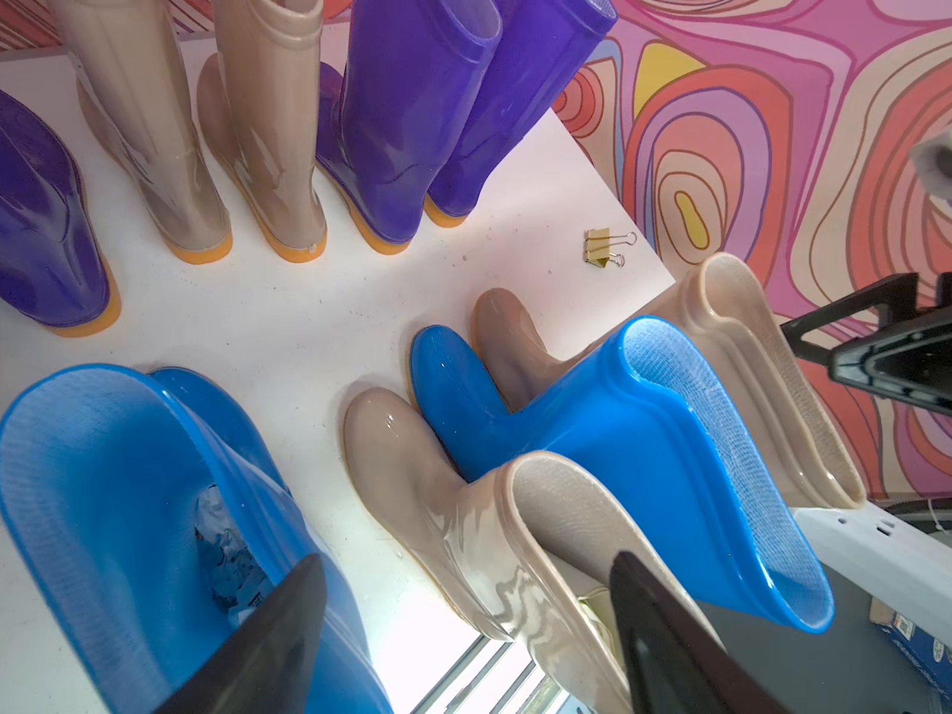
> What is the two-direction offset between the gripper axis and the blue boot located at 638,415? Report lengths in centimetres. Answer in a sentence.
To line the gripper up with the blue boot located at 638,415 in its own frame, it should move 8.9 cm to the right and 3.4 cm down.
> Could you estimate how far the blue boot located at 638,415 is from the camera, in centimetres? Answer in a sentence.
In camera coordinates, the blue boot located at 638,415 has a depth of 20.9 cm.
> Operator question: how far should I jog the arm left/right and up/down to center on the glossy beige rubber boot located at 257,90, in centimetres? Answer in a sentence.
The end effector points straight at the glossy beige rubber boot located at 257,90 after shifting 13.4 cm to the left and 11.2 cm up.
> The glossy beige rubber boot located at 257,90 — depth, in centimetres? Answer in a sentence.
The camera sees the glossy beige rubber boot located at 257,90 at a depth of 25.5 cm.
